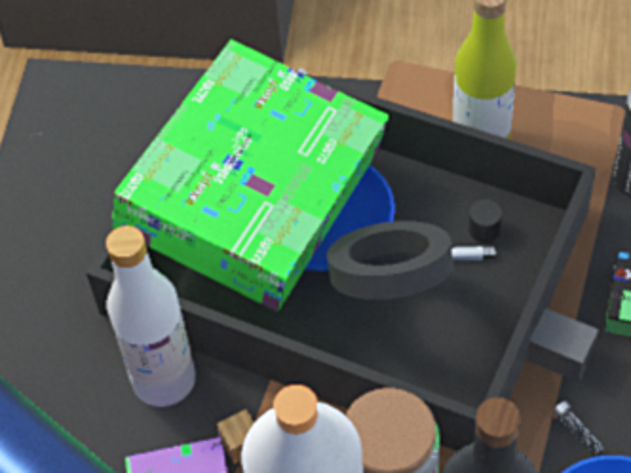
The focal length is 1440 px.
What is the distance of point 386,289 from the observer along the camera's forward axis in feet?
4.21

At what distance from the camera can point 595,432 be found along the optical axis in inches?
51.87

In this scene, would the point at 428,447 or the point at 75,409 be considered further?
the point at 75,409

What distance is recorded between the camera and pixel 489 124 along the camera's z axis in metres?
1.43

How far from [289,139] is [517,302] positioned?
0.893ft

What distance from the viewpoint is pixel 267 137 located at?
137.6 cm

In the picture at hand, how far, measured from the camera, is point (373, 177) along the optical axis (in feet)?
4.74

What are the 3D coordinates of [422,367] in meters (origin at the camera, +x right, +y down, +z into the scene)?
(0.101, 0.124, 1.361)

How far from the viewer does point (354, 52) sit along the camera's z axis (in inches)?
110.69

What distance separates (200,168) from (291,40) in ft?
5.01

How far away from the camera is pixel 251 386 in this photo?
4.473ft

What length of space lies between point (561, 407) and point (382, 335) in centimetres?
18.5

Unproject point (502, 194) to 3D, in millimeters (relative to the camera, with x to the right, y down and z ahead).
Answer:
(192, -43, 1469)

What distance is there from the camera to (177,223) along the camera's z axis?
4.286 ft

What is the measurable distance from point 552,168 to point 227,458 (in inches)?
16.60
